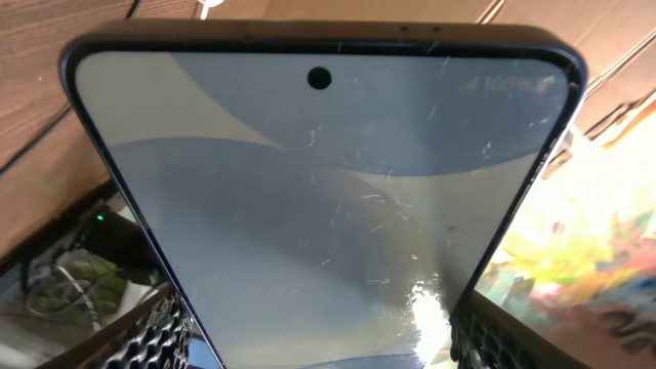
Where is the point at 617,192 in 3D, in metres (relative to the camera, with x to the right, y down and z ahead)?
(0.807, 0.020, 0.922)

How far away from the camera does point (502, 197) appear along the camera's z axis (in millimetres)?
64

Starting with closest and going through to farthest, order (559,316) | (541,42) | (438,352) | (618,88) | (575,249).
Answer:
(541,42), (438,352), (618,88), (575,249), (559,316)

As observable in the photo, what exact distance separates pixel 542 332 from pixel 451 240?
1.586 meters

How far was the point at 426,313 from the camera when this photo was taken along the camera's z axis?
3.48 inches

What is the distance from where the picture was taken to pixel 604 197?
36.85 inches

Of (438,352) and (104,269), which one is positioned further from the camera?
(104,269)

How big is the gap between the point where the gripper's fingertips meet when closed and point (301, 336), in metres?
0.012

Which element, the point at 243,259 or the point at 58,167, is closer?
the point at 243,259

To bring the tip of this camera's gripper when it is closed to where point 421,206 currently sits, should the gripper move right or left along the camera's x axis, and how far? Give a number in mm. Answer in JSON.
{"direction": "right", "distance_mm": 19}

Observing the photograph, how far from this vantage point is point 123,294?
50.1 cm

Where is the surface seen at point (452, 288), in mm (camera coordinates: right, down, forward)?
(30, 26, 82)

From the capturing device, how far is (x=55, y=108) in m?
0.315

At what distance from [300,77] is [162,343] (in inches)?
2.66

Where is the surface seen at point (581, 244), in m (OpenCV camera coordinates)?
(0.797, 0.187, 1.040)

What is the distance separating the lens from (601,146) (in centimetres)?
85.5

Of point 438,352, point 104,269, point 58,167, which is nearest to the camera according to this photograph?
point 438,352

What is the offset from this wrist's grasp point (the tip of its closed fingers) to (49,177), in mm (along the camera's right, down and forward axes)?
(-310, -42, 272)

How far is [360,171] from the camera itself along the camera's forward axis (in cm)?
6.1

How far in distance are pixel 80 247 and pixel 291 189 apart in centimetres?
51.1

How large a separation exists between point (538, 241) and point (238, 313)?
3.941 feet

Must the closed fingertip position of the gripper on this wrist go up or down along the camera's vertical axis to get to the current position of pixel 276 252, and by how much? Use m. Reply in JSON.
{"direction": "up", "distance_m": 0.019}

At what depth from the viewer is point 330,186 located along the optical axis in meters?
0.063

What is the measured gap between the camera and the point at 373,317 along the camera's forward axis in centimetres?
9.0

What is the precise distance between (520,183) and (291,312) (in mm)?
63

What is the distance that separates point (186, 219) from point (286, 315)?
0.039 m

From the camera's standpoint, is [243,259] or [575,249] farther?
[575,249]
